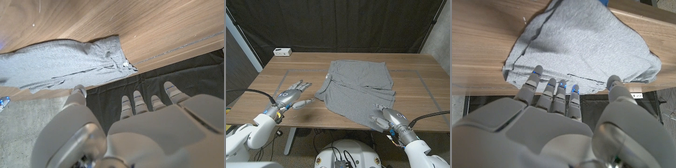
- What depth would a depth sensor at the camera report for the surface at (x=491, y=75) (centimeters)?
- 35.1 cm
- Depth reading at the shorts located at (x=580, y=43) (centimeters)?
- 19.4 cm
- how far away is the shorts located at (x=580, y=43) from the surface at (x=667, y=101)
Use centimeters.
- 201.6 cm
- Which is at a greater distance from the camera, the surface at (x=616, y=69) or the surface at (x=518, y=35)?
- The surface at (x=616, y=69)
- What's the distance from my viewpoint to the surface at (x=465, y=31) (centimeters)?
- 16.7 cm
